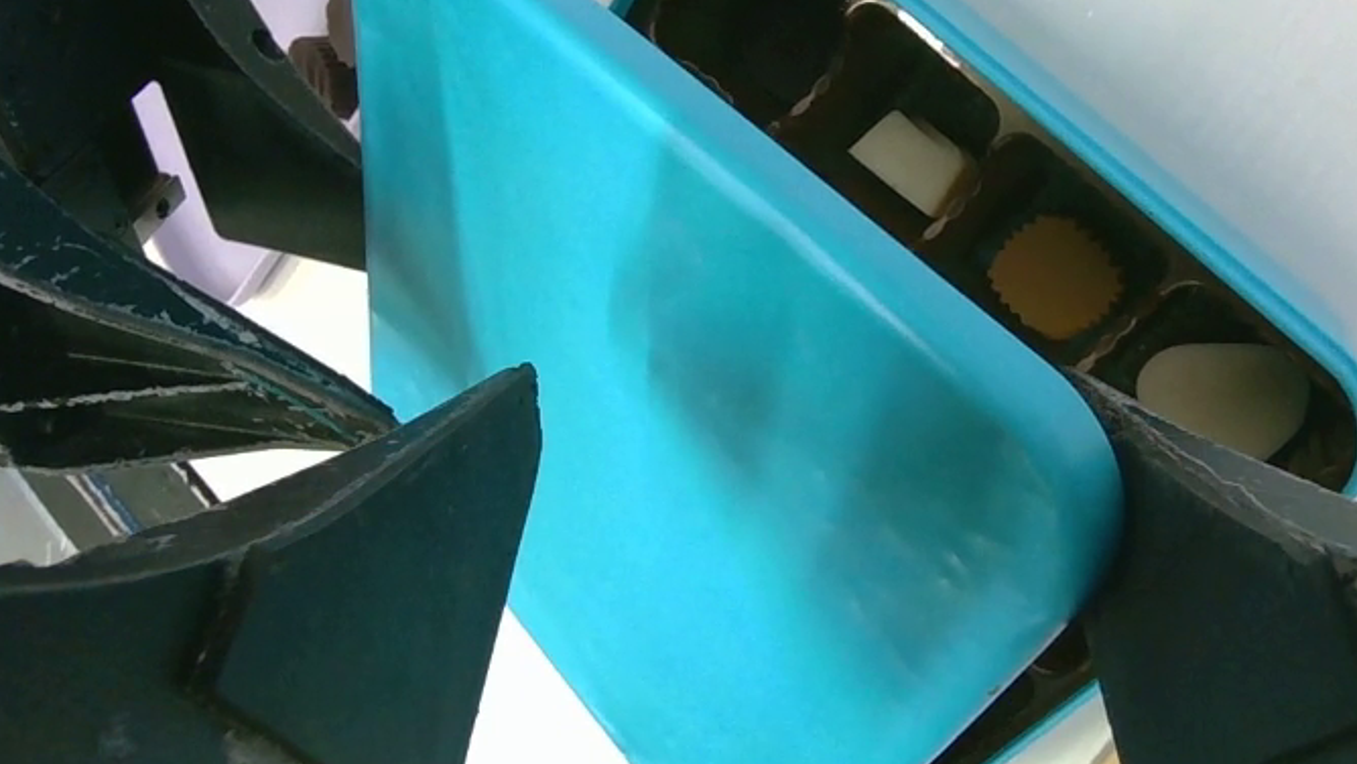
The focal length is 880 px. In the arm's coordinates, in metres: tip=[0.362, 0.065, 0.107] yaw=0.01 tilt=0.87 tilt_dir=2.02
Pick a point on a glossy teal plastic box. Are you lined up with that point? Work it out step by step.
Glossy teal plastic box: pixel (821, 531)
Going straight down, the gripper lands at: (786, 384)
Offset right in the picture ≈ 0.013 m
Offset up in the picture ≈ -0.019 m
Picture right, in the arm's axes = (cos(yaw), sin(yaw)) = (cos(0.01), sin(0.01)) = (1.000, 0.010)
Picture up, in the arm's axes = (-sin(yaw), cos(yaw)) = (-0.010, 1.000)
Move = offset right × picture right + offset up × picture up = 0.013 × (1.000, 0.010) + (-0.019) × (-0.010, 1.000) = (0.013, -0.019) m
Goal = tip + move = (0.362, 0.065) + (0.013, -0.019) = (0.375, 0.046) m
Length of the move = √(0.013² + (-0.019)²) = 0.023 m
Lined up (within 0.02 m)? 0.023 ≥ 0.02, so no
